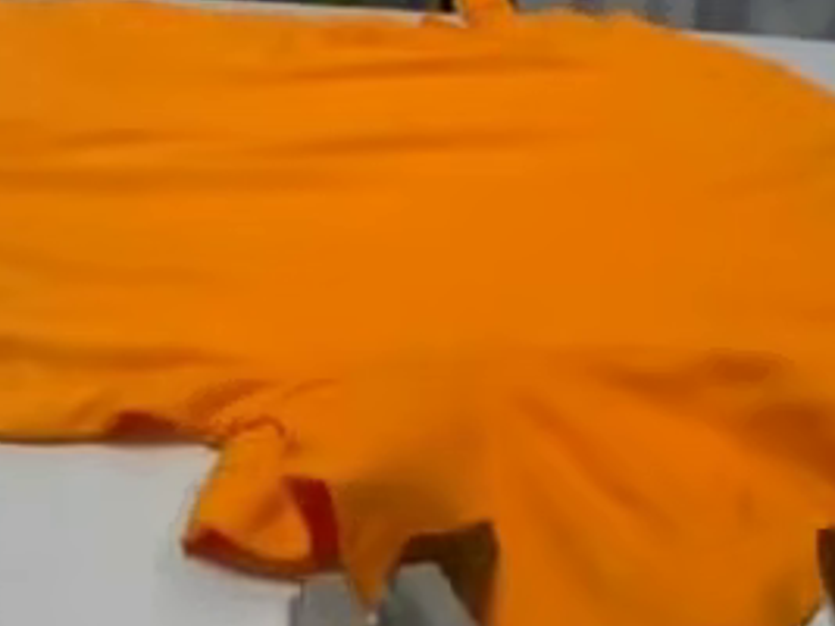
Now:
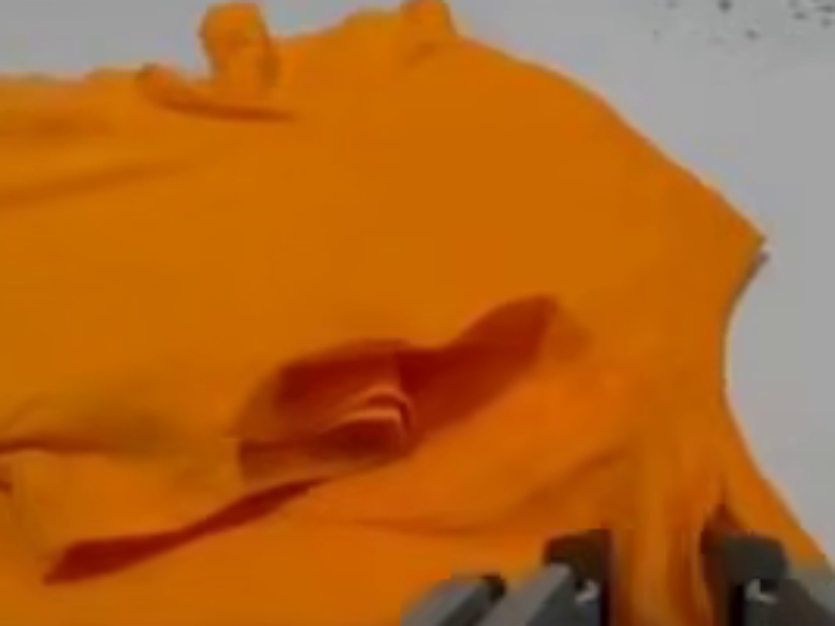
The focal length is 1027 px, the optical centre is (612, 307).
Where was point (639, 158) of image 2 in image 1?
out of view
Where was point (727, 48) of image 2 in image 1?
out of view
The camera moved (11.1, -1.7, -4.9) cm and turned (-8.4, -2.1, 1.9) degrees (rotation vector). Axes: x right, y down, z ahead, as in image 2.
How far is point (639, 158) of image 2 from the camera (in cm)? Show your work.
In image 1: out of view, so can't triangulate
Depth ≈ 40.8 cm
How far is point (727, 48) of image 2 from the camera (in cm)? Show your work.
In image 1: out of view, so can't triangulate
Depth ≈ 51.3 cm
